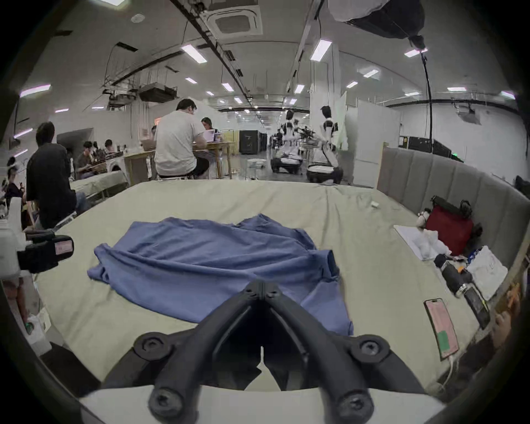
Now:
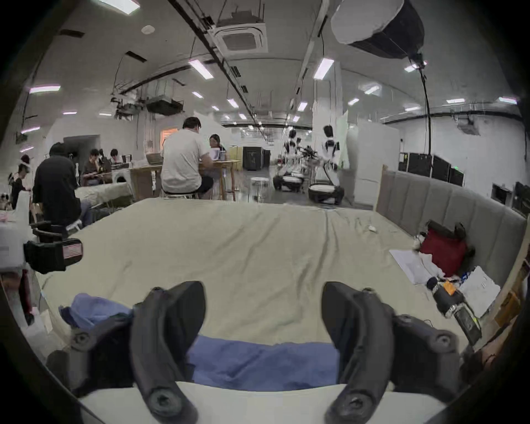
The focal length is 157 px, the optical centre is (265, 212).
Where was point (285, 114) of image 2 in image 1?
[282, 98]
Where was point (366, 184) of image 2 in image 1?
[365, 166]
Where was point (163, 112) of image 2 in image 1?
[157, 100]
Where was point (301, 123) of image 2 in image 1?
[298, 106]
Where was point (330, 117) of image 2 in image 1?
[328, 98]
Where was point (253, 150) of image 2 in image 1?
[249, 133]
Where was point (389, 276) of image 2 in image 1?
[396, 251]
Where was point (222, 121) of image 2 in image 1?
[217, 106]
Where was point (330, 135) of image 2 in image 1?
[329, 116]
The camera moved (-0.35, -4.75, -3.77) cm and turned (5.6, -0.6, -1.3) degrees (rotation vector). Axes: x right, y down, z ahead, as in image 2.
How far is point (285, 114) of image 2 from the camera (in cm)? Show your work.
In image 1: (282, 98)
Lens distortion: too large to triangulate
Depth ≈ 711.3 cm
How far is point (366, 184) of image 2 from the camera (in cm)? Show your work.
In image 1: (365, 166)
Lens distortion: too large to triangulate
Depth ≈ 271.8 cm
